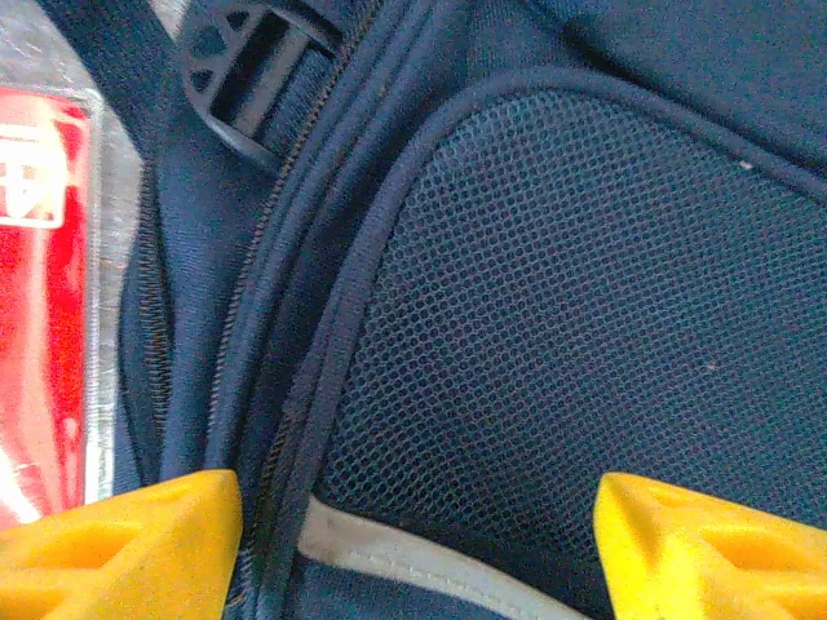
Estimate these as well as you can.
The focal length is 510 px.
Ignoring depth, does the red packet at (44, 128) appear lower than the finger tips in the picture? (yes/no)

no

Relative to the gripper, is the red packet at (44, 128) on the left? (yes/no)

yes

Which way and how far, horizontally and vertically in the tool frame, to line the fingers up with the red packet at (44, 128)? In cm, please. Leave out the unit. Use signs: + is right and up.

[-10, 6]

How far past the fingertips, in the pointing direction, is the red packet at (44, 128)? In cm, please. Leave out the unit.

8

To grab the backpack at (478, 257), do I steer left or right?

right

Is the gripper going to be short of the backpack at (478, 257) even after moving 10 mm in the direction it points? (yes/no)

yes

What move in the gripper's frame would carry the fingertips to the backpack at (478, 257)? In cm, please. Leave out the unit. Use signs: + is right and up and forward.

[1, 4, 3]

